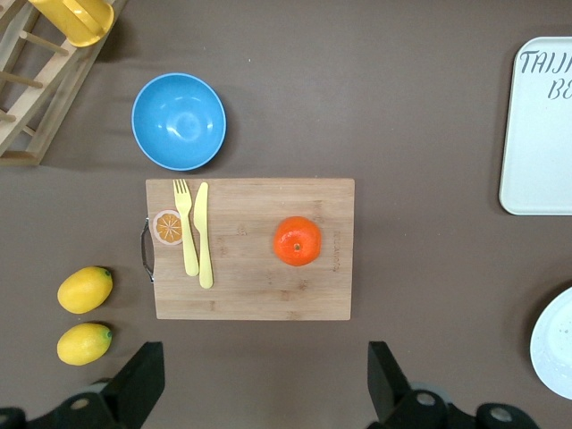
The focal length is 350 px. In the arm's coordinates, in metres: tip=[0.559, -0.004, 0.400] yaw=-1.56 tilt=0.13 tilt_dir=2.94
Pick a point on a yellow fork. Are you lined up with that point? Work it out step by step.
Yellow fork: pixel (183, 201)
Where the gripper would land: (288, 205)
Offset right in the image ~ -0.166 m
Offset up in the image ~ 0.011 m
Image right, in the arm's axes = (cos(yaw), sin(yaw)) = (cos(-1.56), sin(-1.56)) = (0.011, -1.000)
Image up, in the arm's axes = (-sin(yaw), cos(yaw)) = (1.000, 0.011)
Move = offset right * image right + offset up * image up = -0.166 * (0.011, -1.000) + 0.011 * (1.000, 0.011) = (0.009, 0.166) m
Goal = tip + move = (0.559, -0.004) + (0.009, 0.166) = (0.568, 0.162) m
Length of the move = sqrt(0.009**2 + 0.166**2) = 0.166 m
Lined up (within 0.02 m)? 0.166 >= 0.02, so no
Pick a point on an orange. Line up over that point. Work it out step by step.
Orange: pixel (298, 236)
Where the gripper would land: (288, 205)
Offset right in the image ~ 0.015 m
Offset up in the image ~ -0.034 m
Image right, in the arm's axes = (cos(yaw), sin(yaw)) = (cos(-1.56), sin(-1.56)) = (0.011, -1.000)
Image up, in the arm's axes = (-sin(yaw), cos(yaw)) = (1.000, 0.011)
Move = offset right * image right + offset up * image up = 0.015 * (0.011, -1.000) + (-0.034) * (1.000, 0.011) = (-0.034, -0.015) m
Goal = tip + move = (0.559, -0.004) + (-0.034, -0.015) = (0.525, -0.019) m
Length of the move = sqrt((-0.034)**2 + (-0.015)**2) = 0.037 m
Lined up before moving (within 0.02 m)? 0.037 >= 0.02, so no
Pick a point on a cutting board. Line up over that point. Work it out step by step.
Cutting board: pixel (255, 288)
Where the gripper would land: (288, 205)
Offset right in the image ~ -0.058 m
Offset up in the image ~ -0.137 m
Image right, in the arm's axes = (cos(yaw), sin(yaw)) = (cos(-1.56), sin(-1.56)) = (0.011, -1.000)
Image up, in the arm's axes = (-sin(yaw), cos(yaw)) = (1.000, 0.011)
Move = offset right * image right + offset up * image up = -0.058 * (0.011, -1.000) + (-0.137) * (1.000, 0.011) = (-0.138, 0.056) m
Goal = tip + move = (0.559, -0.004) + (-0.138, 0.056) = (0.421, 0.052) m
Length of the move = sqrt((-0.138)**2 + 0.056**2) = 0.149 m
Lined up before moving (within 0.02 m)? 0.149 >= 0.02, so no
